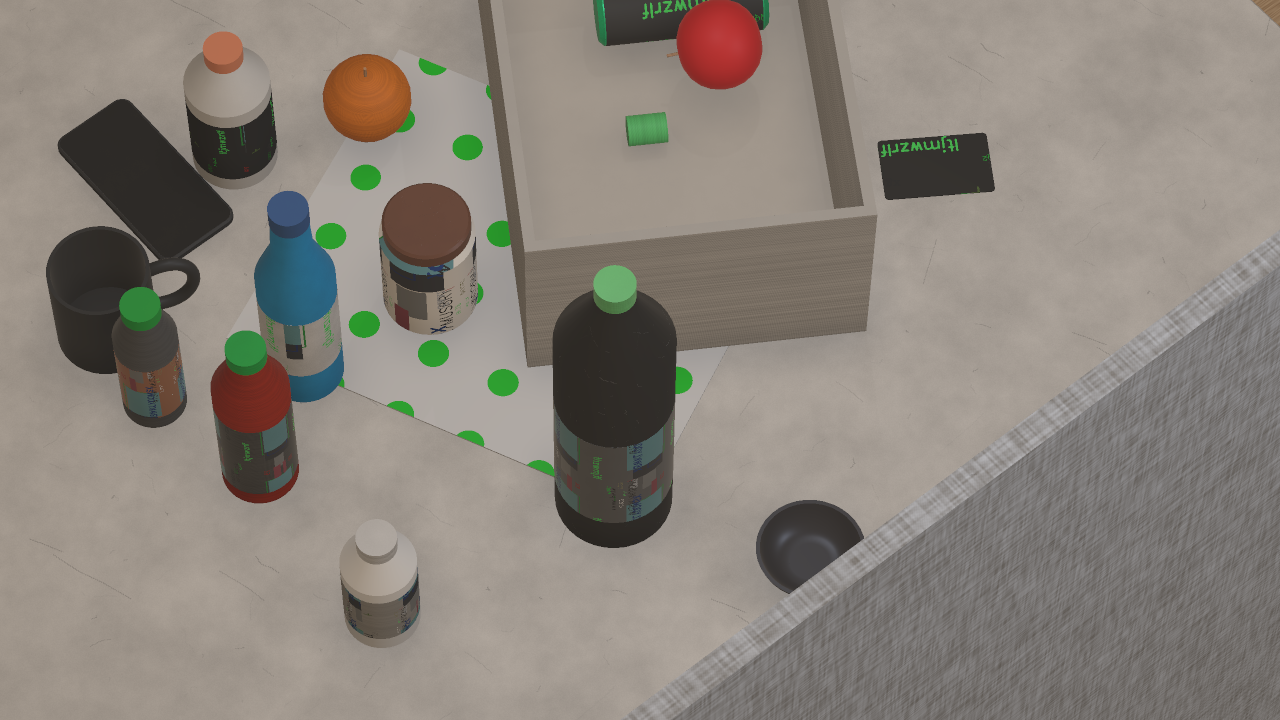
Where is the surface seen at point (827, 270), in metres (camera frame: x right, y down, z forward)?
(0.140, -0.067, 3.632)

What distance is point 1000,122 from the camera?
12.516 ft

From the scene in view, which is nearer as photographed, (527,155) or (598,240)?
(598,240)

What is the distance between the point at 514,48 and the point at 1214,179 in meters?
0.557

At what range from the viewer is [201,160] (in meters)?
3.760

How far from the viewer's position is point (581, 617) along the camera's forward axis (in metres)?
3.597

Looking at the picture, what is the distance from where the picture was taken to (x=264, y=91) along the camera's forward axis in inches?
145.60

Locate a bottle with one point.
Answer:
(254, 421)

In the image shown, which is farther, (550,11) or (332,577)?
(550,11)

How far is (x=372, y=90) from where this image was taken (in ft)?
12.304

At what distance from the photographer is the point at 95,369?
3.692m

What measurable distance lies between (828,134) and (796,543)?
0.336m

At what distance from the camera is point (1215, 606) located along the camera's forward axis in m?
3.663

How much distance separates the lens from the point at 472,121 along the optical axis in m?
3.810

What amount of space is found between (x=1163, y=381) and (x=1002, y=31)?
704mm

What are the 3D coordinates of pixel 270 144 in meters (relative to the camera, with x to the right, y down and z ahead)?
(-0.285, -0.166, 3.758)

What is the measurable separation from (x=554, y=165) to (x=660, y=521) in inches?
12.84
